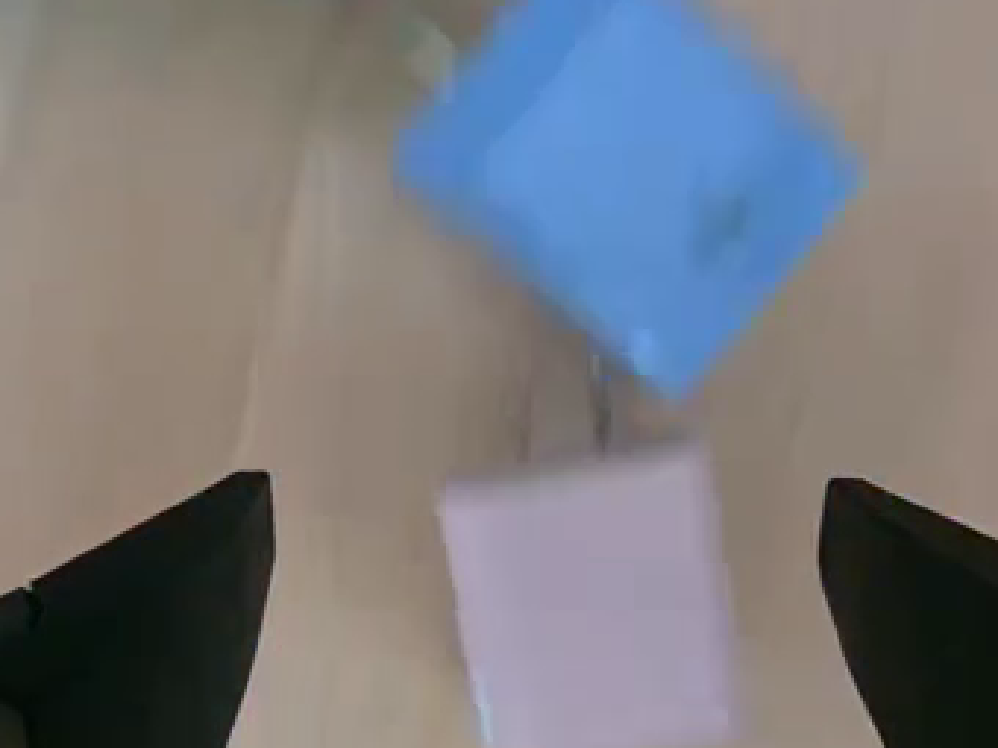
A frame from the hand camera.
Measured across, the light blue plug-type block @ (617, 148) comes to 5.6 cm.
The distance from the light blue plug-type block @ (617, 148) to the pale pink plug block @ (585, 561) is 6.2 cm.
The light blue plug-type block @ (617, 148) appears at a camera distance of 13.7 cm.
Measured from the camera, the pale pink plug block @ (585, 561) is 14.6 cm away.
